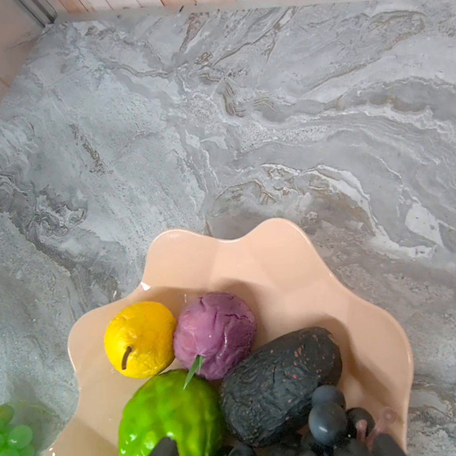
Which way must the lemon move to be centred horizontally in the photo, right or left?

right

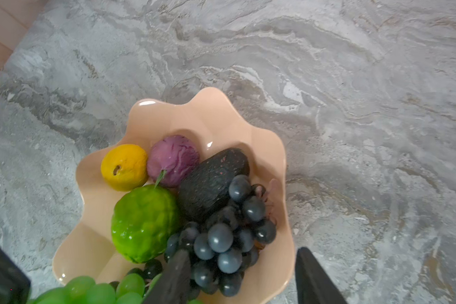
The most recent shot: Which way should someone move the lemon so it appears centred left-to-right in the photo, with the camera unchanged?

right

